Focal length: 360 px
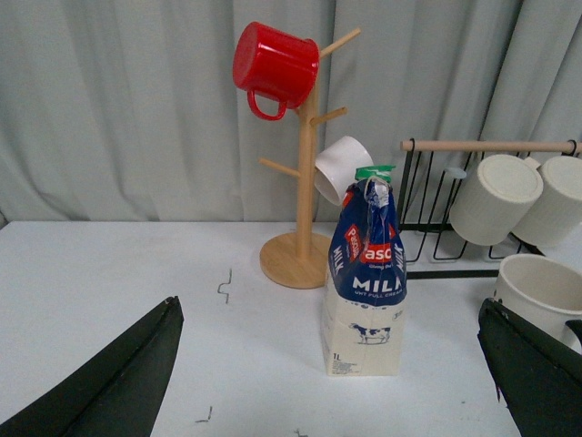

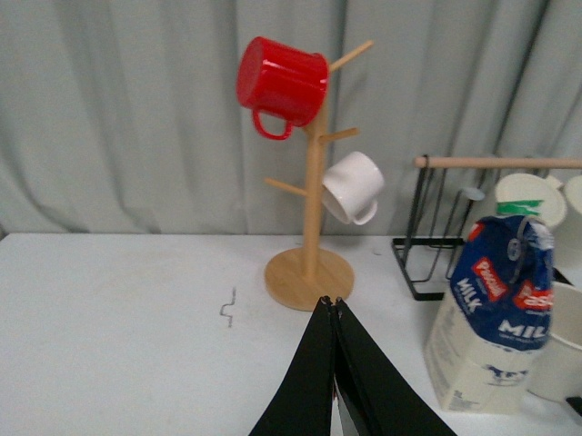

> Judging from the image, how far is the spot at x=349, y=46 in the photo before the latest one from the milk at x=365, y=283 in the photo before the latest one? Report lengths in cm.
31cm
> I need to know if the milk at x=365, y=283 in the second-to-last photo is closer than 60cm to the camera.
yes
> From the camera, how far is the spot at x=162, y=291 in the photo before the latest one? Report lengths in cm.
48cm
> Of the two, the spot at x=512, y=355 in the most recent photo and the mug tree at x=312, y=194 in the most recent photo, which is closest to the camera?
the spot at x=512, y=355 in the most recent photo
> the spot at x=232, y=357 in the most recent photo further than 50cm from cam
no
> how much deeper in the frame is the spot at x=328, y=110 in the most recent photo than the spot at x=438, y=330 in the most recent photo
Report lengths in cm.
11cm
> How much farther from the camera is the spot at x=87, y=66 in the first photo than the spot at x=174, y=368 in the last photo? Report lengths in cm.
7cm
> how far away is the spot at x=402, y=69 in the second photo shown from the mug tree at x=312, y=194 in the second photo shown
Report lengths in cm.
19cm
